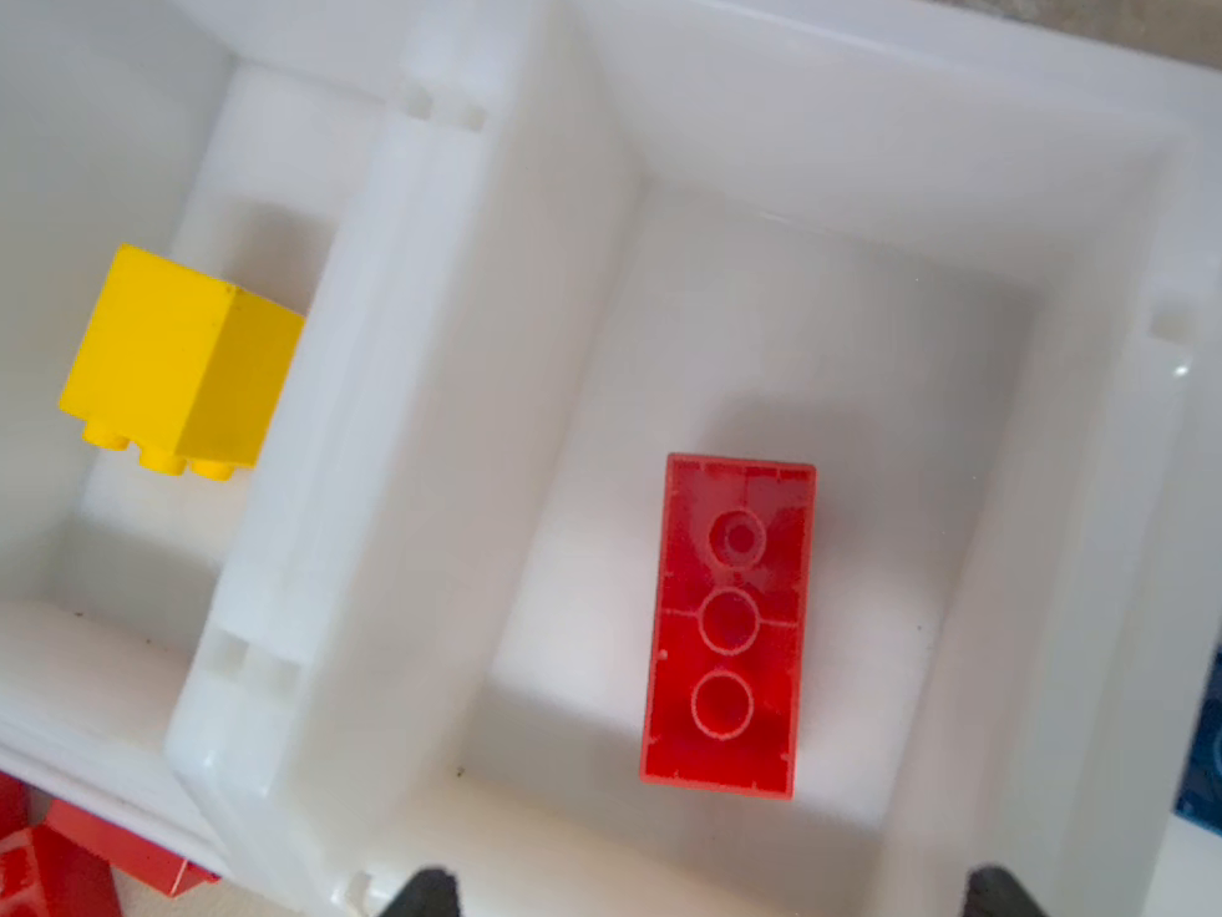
Q: Seen from the wrist camera, is moving the red lego at column 720, row 723 toward the yellow lego at column 189, row 349 a move to the right or to the left?
A: left
Q: Vertical direction only, in the image: which way is the red lego at column 720, row 723 from the yellow lego at column 189, row 349, up or down?
A: down
Q: From this view, does the red lego at column 720, row 723 appear narrower than 7 cm?
A: yes
